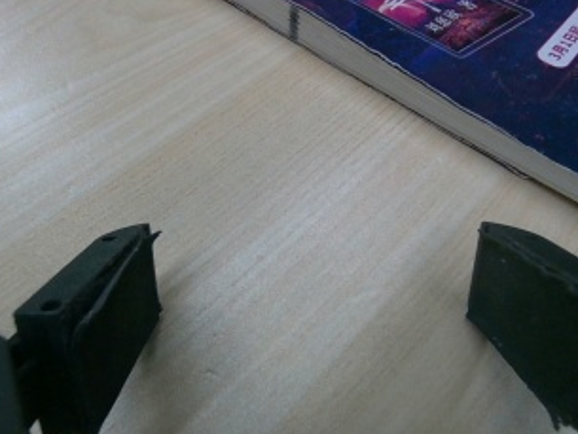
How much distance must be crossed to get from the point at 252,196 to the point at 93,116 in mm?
61

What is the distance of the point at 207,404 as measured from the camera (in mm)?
91

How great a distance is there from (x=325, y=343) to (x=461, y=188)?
2.42 inches

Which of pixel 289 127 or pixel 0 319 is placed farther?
pixel 289 127

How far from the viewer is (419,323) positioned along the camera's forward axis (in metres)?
0.101

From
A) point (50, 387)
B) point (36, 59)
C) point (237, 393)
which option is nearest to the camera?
point (50, 387)

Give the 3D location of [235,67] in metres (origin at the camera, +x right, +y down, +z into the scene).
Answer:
(-0.019, -0.053, 0.145)

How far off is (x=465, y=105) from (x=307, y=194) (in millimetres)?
54

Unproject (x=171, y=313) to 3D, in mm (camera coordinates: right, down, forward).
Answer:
(-29, 24, 101)

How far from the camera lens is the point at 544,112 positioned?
12.2 centimetres

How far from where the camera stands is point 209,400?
0.301 ft

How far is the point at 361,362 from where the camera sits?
0.317ft

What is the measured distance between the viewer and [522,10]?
148mm

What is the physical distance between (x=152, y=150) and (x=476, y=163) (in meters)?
0.099

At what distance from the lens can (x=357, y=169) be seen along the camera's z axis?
0.407 feet

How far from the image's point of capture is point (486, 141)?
0.123 meters

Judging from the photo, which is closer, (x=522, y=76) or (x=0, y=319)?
(x=0, y=319)

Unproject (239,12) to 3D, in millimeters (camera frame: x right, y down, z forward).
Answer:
(-19, -80, 160)

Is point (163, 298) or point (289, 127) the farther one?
point (289, 127)

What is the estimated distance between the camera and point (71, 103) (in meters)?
0.136

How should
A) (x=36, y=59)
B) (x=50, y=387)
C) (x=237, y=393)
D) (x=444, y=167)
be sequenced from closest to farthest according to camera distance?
(x=50, y=387)
(x=237, y=393)
(x=444, y=167)
(x=36, y=59)

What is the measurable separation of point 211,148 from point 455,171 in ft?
0.245

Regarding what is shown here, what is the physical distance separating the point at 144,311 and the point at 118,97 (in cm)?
8.6
